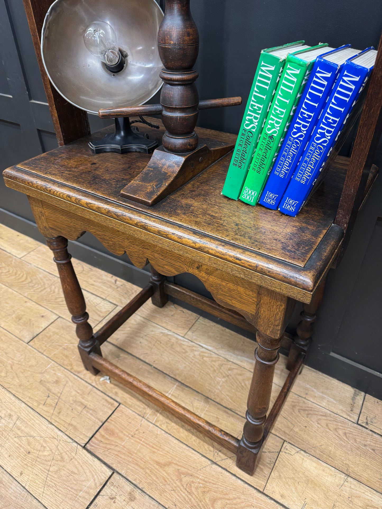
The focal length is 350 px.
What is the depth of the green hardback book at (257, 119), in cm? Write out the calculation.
Edge pixels: (291, 42), (221, 194)
Physical span ≈ 33.5 cm
Apparent span = √((291 − 221)² + (194 − 42)²) = 167 px
Depth = focal length × physical span / apparent span = 350 × 33.5 / 167 = 70.2 cm
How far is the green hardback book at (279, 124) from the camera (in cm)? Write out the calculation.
Edge pixels: (319, 44), (242, 201)
Physical span ≈ 34.1 cm
Apparent span = √((319 − 242)² + (201 − 44)²) = 175 px
Depth = focal length × physical span / apparent span = 350 × 34.1 / 175 = 68.2 cm
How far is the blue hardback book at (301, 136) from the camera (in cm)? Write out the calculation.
Edge pixels: (344, 45), (260, 204)
Physical span ≈ 34.5 cm
Apparent span = √((344 − 260)² + (204 − 45)²) = 180 px
Depth = focal length × physical span / apparent span = 350 × 34.5 / 180 = 67.1 cm
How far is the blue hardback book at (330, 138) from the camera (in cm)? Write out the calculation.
Edge pixels: (369, 48), (292, 216)
Physical span ≈ 34.6 cm
Apparent span = √((369 − 292)² + (216 − 48)²) = 185 px
Depth = focal length × physical span / apparent span = 350 × 34.6 / 185 = 65.5 cm
